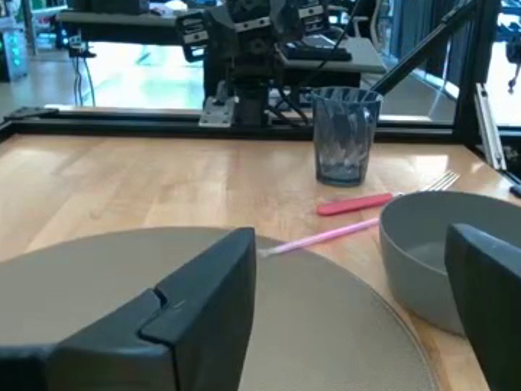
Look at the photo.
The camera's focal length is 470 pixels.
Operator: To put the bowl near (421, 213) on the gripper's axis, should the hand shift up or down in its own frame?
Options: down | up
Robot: down
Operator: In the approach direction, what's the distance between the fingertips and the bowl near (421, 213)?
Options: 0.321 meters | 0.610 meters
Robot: 0.321 meters
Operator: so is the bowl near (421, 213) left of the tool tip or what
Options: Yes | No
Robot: No
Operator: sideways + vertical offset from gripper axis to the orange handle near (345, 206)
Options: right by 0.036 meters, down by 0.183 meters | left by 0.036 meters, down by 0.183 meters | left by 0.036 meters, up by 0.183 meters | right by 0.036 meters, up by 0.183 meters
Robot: right by 0.036 meters, down by 0.183 meters
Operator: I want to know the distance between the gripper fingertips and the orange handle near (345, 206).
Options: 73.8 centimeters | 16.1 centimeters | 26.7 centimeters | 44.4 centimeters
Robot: 44.4 centimeters
